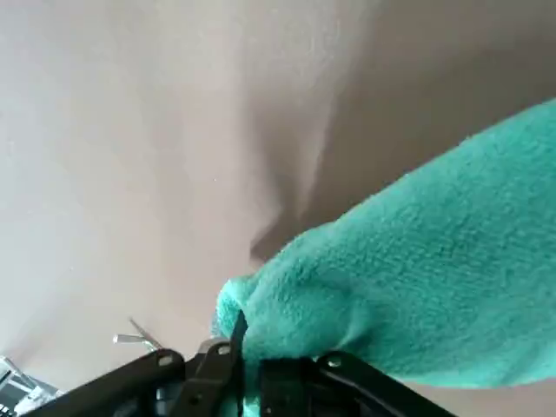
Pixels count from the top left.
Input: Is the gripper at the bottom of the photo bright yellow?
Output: No, it's black.
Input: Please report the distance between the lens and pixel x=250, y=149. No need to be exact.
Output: around 6 in
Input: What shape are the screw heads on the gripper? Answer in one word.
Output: Round
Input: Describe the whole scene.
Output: A black gripper at the bottom of the photo has its jaws at a fluffy teal-green cloth, which stretches off to the right. Behind them is a plain beige surface with soft shadows on it. Some metallic and black objects are partly in view at the lower left.
